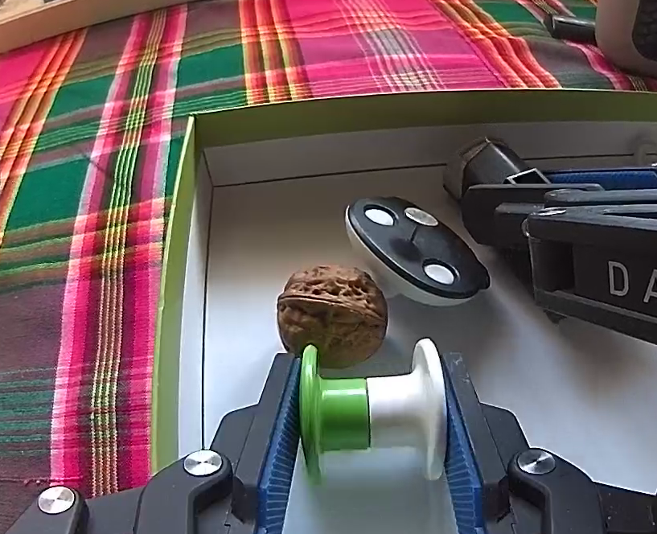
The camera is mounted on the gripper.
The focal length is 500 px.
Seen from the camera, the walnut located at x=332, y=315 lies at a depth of 12 cm.
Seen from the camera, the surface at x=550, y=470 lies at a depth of 7 cm.
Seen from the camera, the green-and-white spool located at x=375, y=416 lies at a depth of 10 cm.
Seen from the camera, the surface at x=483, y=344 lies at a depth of 14 cm.
